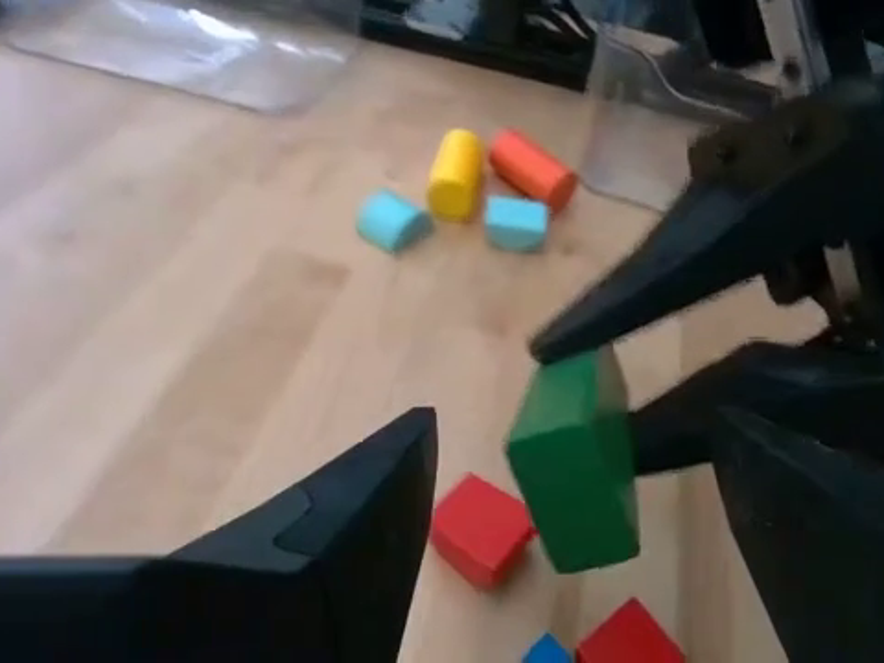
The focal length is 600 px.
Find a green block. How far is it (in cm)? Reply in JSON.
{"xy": [575, 461], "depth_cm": 9.3}
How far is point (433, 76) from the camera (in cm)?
49.9
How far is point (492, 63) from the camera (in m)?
0.52
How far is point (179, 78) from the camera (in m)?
0.43
